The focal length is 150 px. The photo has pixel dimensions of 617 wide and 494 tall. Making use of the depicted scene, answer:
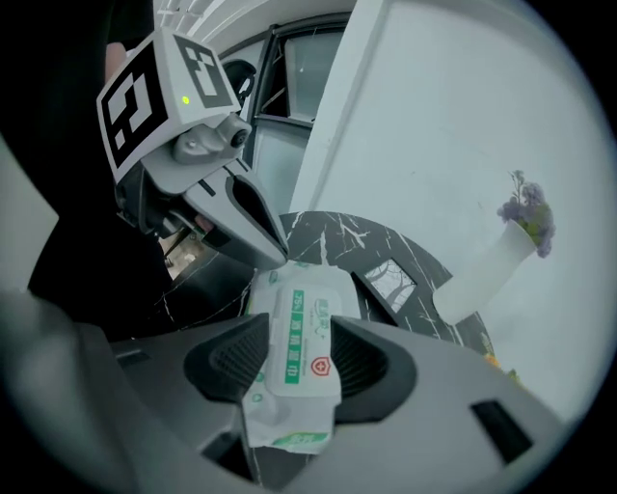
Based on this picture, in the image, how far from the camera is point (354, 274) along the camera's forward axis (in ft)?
0.786

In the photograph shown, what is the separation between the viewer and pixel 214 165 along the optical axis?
0.090 m

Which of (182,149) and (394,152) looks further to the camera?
(394,152)

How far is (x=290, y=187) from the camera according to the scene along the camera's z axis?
3.814ft

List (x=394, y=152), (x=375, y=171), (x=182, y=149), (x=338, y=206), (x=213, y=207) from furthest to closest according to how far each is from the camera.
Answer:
(x=338, y=206) > (x=375, y=171) > (x=394, y=152) > (x=213, y=207) > (x=182, y=149)

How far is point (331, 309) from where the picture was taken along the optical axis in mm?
137

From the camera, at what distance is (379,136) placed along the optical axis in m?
0.394

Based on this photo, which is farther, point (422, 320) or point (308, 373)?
point (422, 320)

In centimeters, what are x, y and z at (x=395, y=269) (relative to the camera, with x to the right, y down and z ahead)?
(20.3, 4.9, 28.4)

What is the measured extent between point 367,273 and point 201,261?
10.85 inches

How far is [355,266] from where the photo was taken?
272 mm

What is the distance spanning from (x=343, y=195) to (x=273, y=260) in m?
0.539

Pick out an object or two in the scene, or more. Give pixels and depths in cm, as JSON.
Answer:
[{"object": "wet wipes pack", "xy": [295, 338], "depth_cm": 11.2}]

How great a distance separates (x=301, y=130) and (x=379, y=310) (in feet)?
3.591

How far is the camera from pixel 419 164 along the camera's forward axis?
1.159ft

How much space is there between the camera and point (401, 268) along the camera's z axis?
0.292m

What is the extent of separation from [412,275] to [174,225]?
412mm

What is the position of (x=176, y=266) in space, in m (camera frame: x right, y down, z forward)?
(-0.774, 0.121, 0.727)
